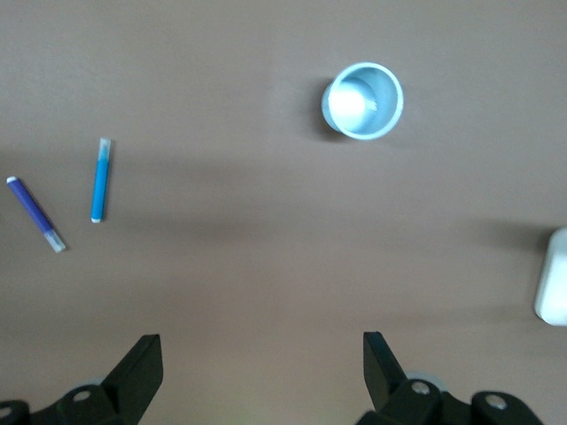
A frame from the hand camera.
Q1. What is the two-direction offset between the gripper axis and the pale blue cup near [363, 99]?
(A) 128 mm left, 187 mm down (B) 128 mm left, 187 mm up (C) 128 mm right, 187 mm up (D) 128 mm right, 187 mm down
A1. C

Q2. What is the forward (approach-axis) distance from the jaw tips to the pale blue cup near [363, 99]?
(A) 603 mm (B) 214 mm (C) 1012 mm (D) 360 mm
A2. D

